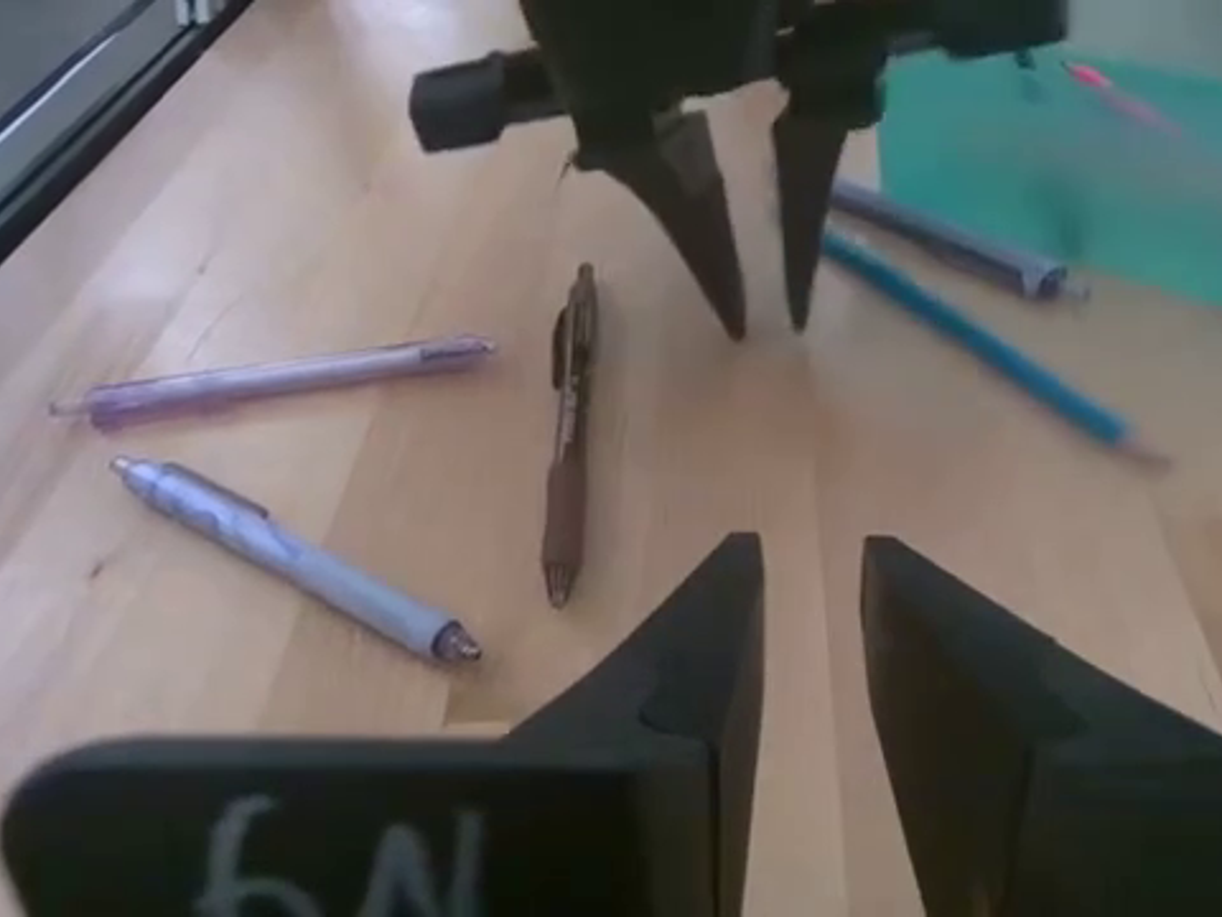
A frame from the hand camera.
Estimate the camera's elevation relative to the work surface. 7.5 inches
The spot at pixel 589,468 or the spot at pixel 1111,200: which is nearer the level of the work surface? the spot at pixel 589,468
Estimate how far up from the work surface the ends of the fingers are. 3.7 inches
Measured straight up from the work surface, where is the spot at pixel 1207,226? 1.0 inches
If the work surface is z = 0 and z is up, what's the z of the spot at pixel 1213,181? 1.5 inches
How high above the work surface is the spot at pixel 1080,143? 1.6 inches
